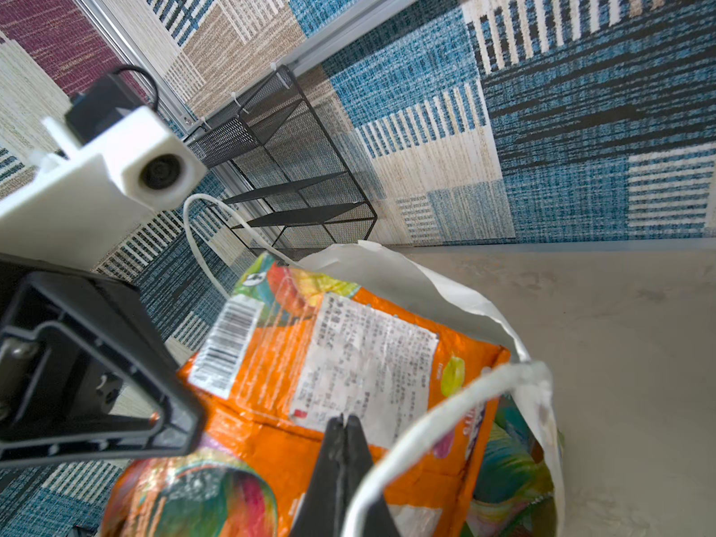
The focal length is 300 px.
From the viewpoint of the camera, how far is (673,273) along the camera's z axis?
0.374 metres

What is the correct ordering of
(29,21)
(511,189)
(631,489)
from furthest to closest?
(29,21)
(511,189)
(631,489)

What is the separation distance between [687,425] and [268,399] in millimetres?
380

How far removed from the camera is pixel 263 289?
0.435ft

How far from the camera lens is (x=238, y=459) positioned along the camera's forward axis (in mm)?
108

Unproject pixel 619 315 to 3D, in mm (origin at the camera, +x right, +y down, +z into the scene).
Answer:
(305, 52, 371)

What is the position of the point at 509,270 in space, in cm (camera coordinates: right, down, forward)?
(23.6, 0.2, 48.7)

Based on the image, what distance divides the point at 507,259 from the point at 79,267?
20.54 inches

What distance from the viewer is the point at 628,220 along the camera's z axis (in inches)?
17.13

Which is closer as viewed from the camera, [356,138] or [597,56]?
[597,56]

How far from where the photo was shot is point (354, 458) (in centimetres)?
7.5

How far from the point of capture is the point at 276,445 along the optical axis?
113mm

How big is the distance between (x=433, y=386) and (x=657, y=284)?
40.2 centimetres

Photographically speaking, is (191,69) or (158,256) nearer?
(191,69)

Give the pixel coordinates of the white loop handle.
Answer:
(429, 419)

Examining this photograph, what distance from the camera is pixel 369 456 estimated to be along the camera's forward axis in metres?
0.077

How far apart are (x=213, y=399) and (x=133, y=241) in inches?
27.81

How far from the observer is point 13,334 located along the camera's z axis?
9.7 cm

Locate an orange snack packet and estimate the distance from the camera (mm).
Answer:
(337, 363), 126 mm
